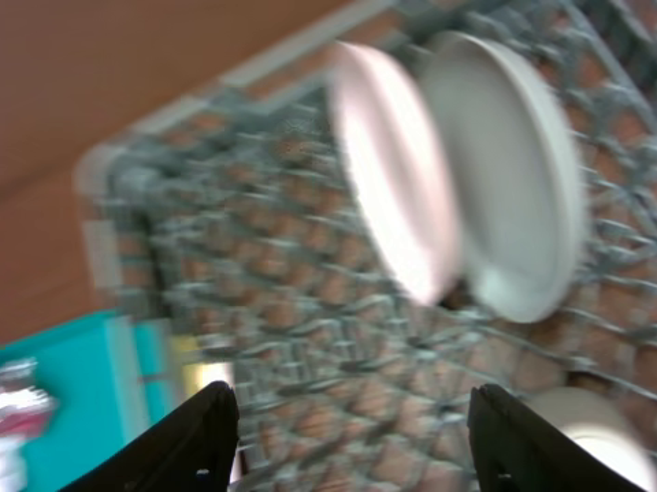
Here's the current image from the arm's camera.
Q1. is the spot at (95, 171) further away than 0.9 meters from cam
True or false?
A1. False

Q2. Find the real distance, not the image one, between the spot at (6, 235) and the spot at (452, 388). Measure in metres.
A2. The vector from the spot at (6, 235) to the spot at (452, 388) has a length of 0.599 meters.

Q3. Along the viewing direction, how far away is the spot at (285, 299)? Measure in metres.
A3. In this image, the depth of the spot at (285, 299) is roughly 0.432 meters.

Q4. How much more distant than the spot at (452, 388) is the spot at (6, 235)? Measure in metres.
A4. The range offset of the spot at (6, 235) beyond the spot at (452, 388) is 0.247 meters.

